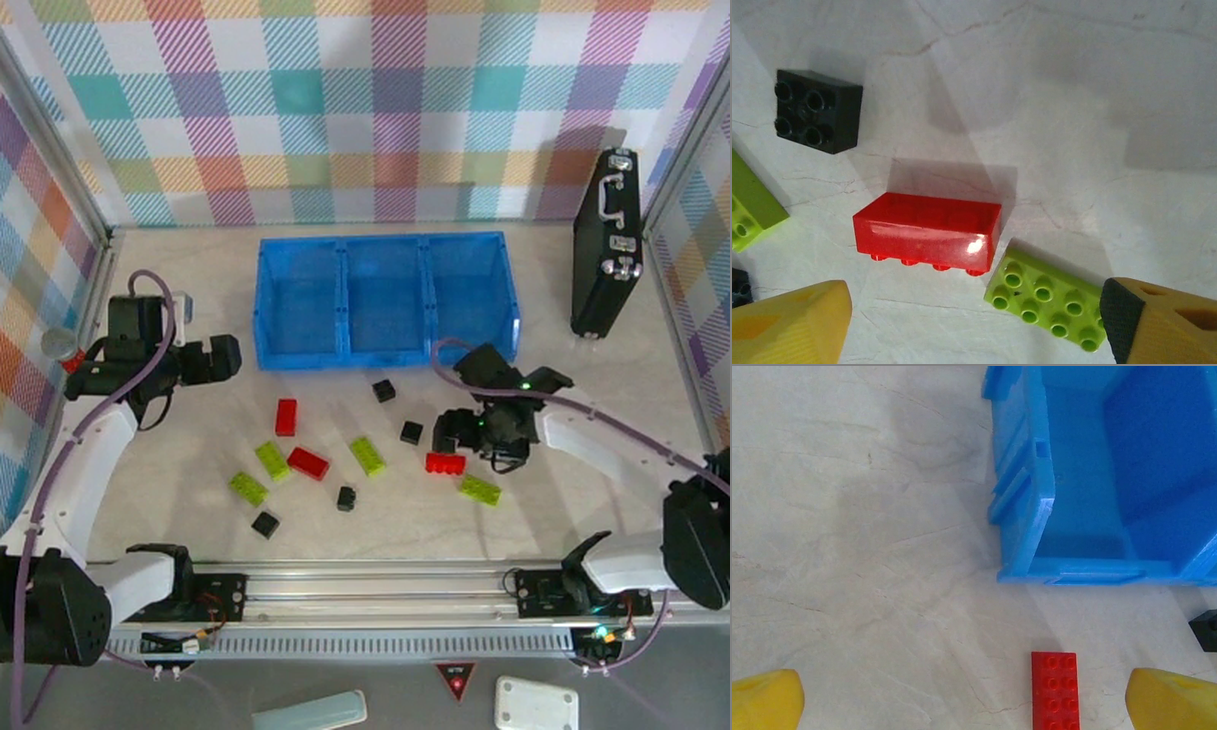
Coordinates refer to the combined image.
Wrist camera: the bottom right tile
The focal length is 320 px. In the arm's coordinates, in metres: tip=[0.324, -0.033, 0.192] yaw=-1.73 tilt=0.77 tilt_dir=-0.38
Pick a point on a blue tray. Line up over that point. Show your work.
Blue tray: at (1028, 490)
Going straight down, the gripper lands at: (917, 671)
Gap right in the picture ≈ 0.060 m
Gap up in the picture ≈ 0.113 m
Picture right, in the arm's axes = (cos(yaw), sin(yaw)) = (cos(-1.73), sin(-1.73)) = (-0.159, -0.987)
Picture up, in the arm's axes = (-sin(yaw), cos(yaw)) = (0.987, -0.159)
Move = gap right * picture right + gap up * picture up = 0.060 * (-0.159, -0.987) + 0.113 * (0.987, -0.159) = (0.102, -0.077) m
Goal = tip + move = (0.324, -0.033) + (0.102, -0.077) = (0.426, -0.110) m
Distance to move = sqrt(0.102^2 + (-0.077)^2) = 0.128 m
Lined up to begin with (within 0.02 m)? 0.128 >= 0.02, so no
